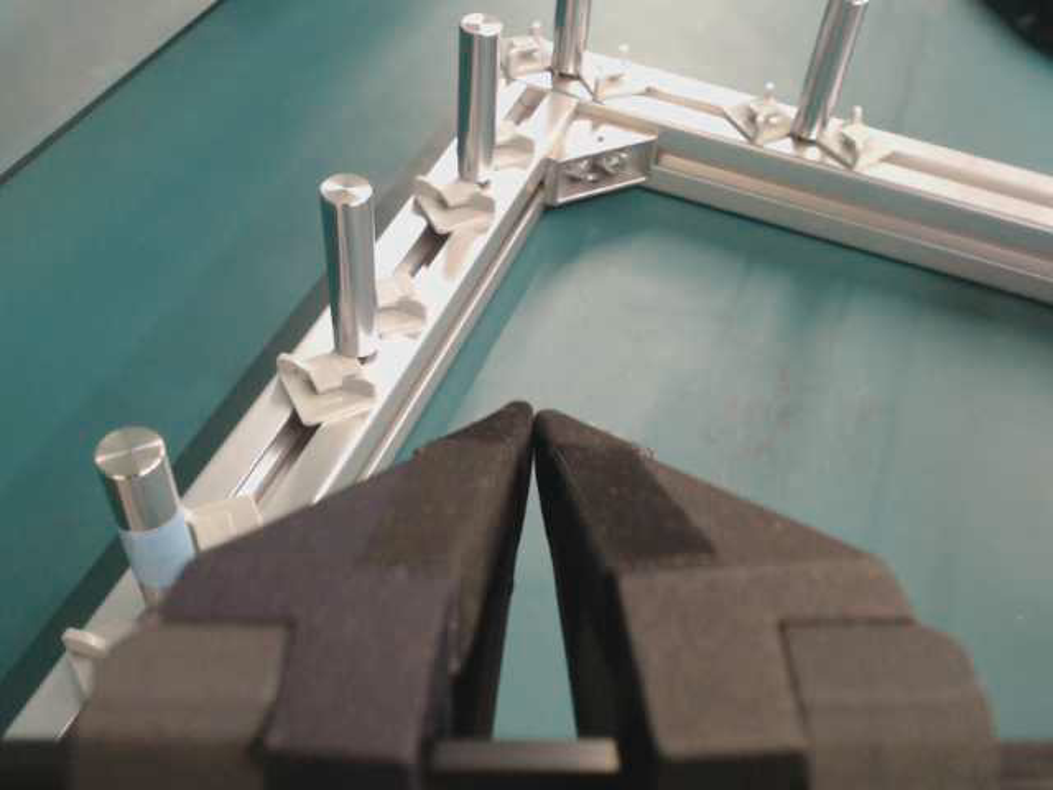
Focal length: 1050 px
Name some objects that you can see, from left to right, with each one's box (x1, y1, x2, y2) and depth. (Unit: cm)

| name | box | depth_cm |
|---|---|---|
| silver metal cylinder | [94, 426, 196, 606] | 18.0 |
| silver metal cylinder | [319, 174, 378, 359] | 23.1 |
| silver metal cylinder | [457, 13, 503, 184] | 28.3 |
| silver metal cylinder | [793, 0, 869, 142] | 32.4 |

